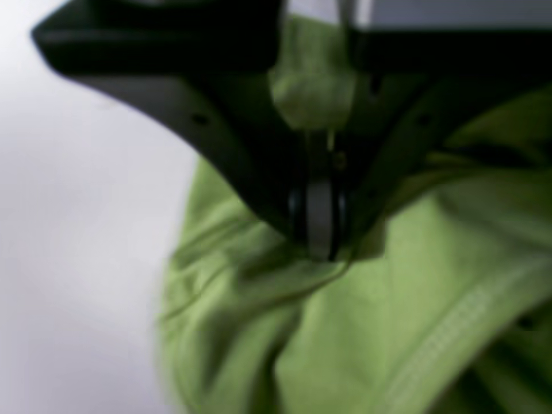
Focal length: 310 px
I need to know: is point 89,135 over 310 millimeters from the camera? (Y/N)
N.

What's the distance between point 93,231 and point 97,375 in mm?
63 millimeters.

How far back from the lens is point 97,375 in mm?
143 millimeters.

If I'm looking through this camera, how far away is the table at 30,231 in mm?
136 millimeters.

Need depth of point 39,115 from the camera. [mm]
129 millimeters.

Please tell me the depth of point 111,313 as seen from the camera. [mm]
138 millimeters.

Estimate the distance from the camera to point 7,94. [mm]
129 millimeters.

